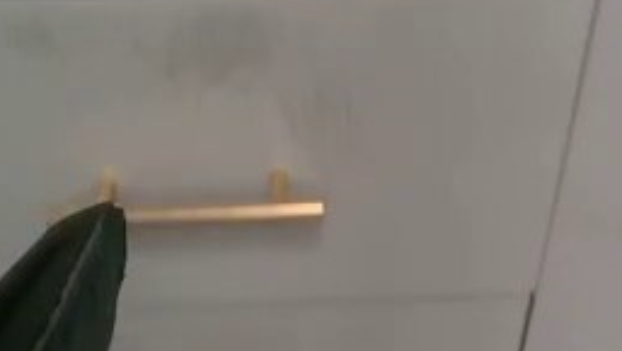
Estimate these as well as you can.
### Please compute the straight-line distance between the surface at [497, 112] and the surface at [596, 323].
around 0.245 metres

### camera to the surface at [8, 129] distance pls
around 0.434 metres

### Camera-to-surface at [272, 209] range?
around 0.451 metres

